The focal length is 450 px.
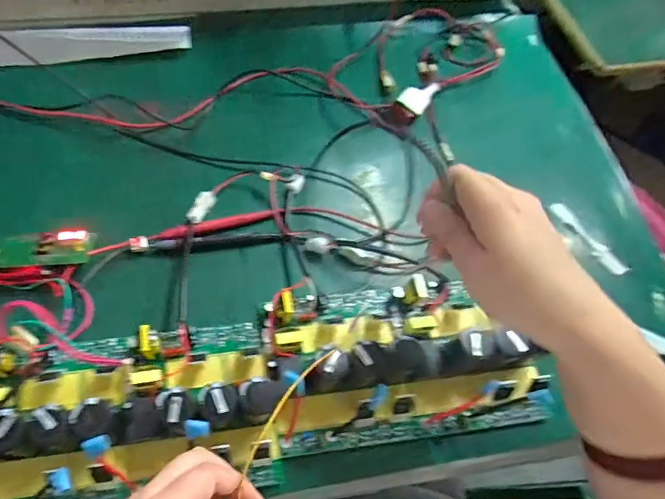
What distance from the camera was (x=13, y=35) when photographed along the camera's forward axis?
0.487 metres

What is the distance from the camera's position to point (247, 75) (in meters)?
0.536

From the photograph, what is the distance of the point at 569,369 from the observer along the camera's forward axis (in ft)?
0.954

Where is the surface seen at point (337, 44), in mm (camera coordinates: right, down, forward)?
(-1, -257, 602)

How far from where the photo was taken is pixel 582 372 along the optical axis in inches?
11.06

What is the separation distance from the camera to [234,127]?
0.528 meters

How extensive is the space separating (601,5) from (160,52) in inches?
31.34

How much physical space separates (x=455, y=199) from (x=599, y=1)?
81.9cm

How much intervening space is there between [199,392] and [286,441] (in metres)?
0.091

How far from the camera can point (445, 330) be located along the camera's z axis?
439 mm

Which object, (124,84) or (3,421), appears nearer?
(3,421)

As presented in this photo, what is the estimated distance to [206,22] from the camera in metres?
0.548

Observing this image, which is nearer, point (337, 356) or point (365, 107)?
point (337, 356)

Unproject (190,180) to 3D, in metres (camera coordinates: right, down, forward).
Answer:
(-0.181, -0.085, 0.549)

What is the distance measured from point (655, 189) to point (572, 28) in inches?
31.57

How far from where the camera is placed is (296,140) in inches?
21.35

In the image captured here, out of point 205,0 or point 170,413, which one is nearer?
point 170,413

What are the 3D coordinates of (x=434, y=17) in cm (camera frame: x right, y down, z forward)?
(11.8, -28.5, 61.2)

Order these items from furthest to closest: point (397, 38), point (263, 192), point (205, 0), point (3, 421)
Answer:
point (397, 38)
point (205, 0)
point (263, 192)
point (3, 421)

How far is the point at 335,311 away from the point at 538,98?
0.412m

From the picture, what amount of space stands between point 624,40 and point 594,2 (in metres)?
0.088

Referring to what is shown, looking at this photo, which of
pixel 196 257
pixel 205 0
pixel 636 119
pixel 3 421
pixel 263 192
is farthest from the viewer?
pixel 636 119

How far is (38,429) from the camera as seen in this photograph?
0.284 metres
